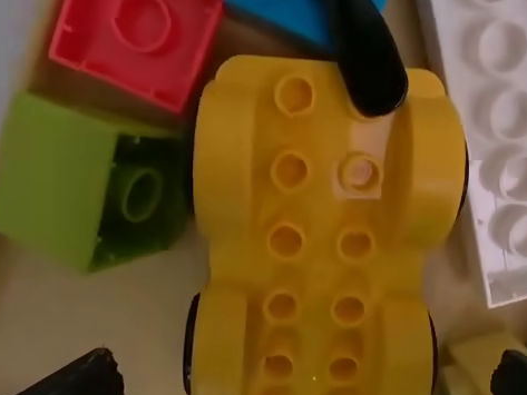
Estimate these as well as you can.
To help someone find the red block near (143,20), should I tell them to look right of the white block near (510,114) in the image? no
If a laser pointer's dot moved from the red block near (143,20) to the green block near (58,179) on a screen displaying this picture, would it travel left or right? left
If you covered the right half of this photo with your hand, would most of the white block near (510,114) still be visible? no
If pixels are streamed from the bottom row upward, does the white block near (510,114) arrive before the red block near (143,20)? yes
